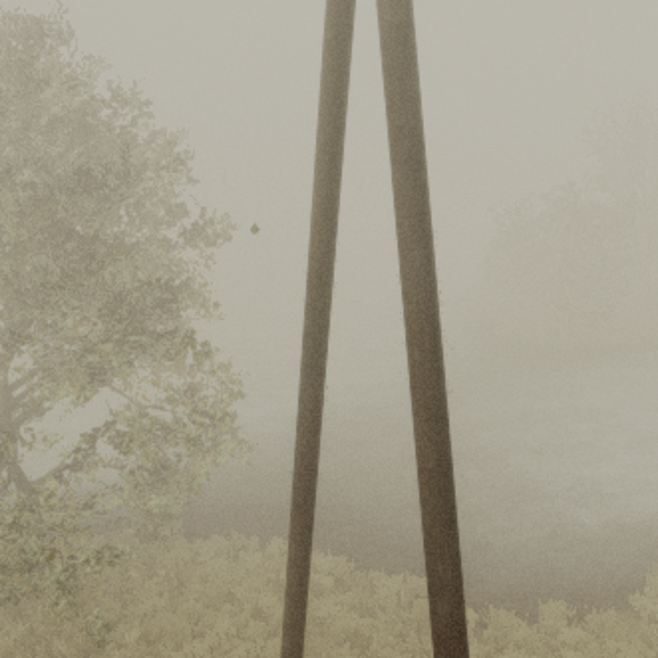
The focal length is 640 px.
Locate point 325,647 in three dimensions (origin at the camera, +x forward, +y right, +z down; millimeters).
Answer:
(10738, -98, 5204)

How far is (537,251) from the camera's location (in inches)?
1279

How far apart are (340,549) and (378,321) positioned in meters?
21.9

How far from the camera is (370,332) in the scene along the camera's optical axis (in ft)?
108

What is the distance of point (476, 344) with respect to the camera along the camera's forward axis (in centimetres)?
2929

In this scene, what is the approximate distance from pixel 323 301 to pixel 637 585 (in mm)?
10665

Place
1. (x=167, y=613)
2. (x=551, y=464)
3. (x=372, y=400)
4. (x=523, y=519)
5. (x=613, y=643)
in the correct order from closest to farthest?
(x=613, y=643)
(x=167, y=613)
(x=523, y=519)
(x=551, y=464)
(x=372, y=400)

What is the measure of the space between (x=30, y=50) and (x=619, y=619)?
45.4 ft

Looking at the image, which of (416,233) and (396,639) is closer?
(416,233)

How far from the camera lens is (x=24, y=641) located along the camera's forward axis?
11.5 metres

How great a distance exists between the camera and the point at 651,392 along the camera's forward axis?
22579 mm

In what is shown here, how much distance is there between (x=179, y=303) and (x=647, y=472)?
43.5ft

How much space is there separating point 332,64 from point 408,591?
10.6m

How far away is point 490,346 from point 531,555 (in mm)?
15784

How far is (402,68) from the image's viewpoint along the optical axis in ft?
13.1

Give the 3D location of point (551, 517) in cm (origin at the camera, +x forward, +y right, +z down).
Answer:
(1523, 510, 432)

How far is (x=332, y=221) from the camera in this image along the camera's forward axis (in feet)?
16.9

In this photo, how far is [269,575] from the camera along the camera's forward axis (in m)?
13.1

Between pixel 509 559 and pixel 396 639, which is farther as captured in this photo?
pixel 509 559

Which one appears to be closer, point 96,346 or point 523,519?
point 96,346

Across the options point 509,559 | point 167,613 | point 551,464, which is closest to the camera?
point 167,613

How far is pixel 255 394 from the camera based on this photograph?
24.8 metres
